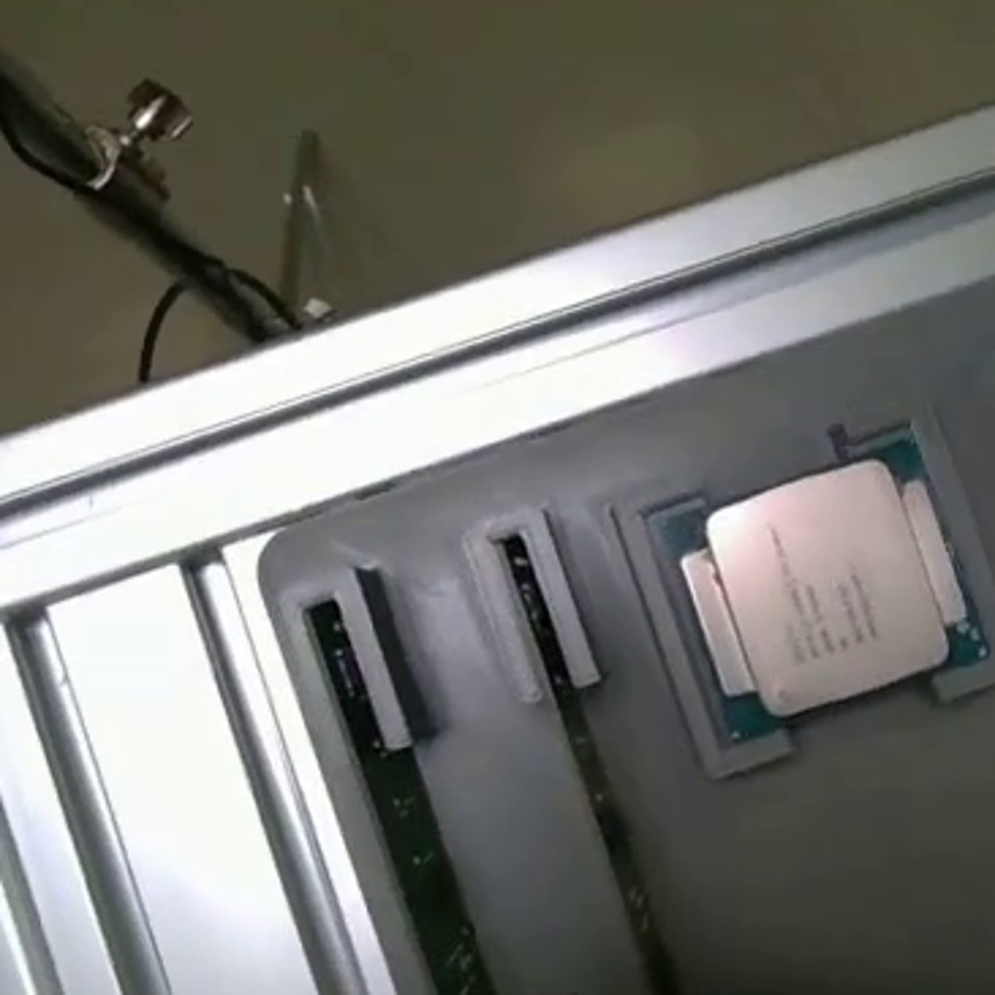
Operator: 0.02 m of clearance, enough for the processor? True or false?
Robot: false
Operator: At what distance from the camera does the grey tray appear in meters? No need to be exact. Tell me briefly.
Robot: It's about 0.22 m away.
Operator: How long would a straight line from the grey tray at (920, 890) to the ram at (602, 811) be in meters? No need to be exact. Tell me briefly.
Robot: Estimated: 0.07 m.
